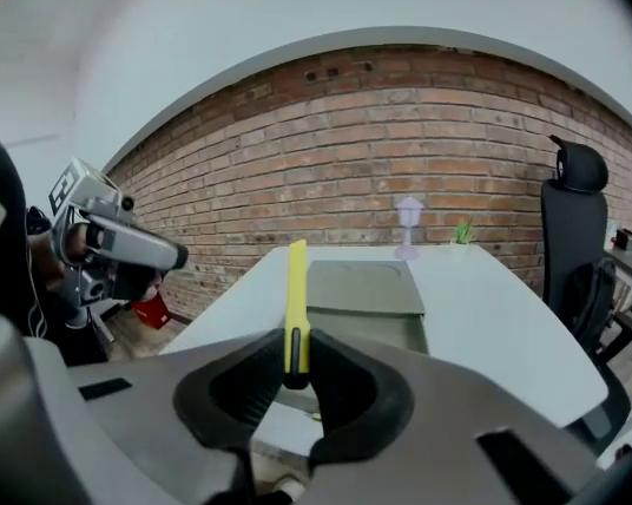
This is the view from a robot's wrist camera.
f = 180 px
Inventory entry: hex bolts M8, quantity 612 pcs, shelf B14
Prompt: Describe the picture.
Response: A gripper holds a yellow and black tool in front of a white table with a grey-green box, a small purple lamp-shaped object and a little plant, with a curved-looking brick wall behind.

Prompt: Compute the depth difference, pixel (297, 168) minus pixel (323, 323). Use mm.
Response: 282 millimetres.

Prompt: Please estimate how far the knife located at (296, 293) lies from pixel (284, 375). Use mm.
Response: 55 millimetres.

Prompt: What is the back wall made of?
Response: It seems to be made of reddish-brown bricks.

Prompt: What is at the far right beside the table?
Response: A black office chair with a headrest

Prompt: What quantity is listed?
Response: 612 pcs

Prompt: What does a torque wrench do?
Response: It tightens a fastener to a set amount of torque.

